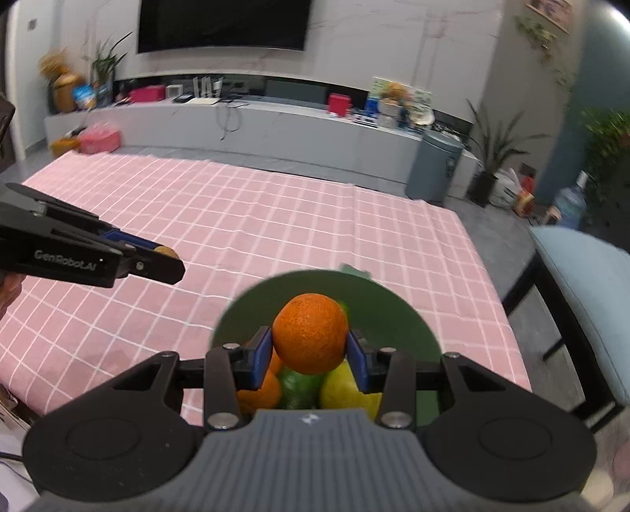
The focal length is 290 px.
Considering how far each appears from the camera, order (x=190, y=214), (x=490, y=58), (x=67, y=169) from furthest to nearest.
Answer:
(x=490, y=58), (x=67, y=169), (x=190, y=214)

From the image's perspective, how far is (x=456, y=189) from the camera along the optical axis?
1710mm

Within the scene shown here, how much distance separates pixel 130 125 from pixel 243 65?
89.7 cm

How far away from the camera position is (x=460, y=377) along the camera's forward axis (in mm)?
74

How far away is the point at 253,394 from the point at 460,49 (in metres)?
2.102

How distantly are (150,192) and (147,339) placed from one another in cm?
35.0

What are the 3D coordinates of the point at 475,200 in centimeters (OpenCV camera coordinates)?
(113.4, -44.0, 177.4)

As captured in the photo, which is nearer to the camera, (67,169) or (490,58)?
(67,169)

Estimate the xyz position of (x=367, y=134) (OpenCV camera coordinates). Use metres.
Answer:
(0.330, -0.755, 1.579)

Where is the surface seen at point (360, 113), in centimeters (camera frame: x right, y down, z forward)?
(31.7, -97.0, 170.7)

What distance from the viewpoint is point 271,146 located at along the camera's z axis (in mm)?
1688

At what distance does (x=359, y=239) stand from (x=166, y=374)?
43.5 centimetres

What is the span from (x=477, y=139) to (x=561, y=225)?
86.0 cm

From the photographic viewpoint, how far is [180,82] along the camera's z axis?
164.9 cm

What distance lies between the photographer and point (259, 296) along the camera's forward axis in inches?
10.59

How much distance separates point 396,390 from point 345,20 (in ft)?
6.459

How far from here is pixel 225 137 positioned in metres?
1.663

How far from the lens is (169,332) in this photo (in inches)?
11.79

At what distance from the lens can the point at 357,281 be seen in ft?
0.963

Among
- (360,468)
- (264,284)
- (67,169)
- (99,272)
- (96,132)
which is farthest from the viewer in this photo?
(96,132)

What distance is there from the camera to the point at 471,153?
1.610 meters

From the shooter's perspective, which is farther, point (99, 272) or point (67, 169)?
point (67, 169)

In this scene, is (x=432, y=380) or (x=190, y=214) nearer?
(x=432, y=380)
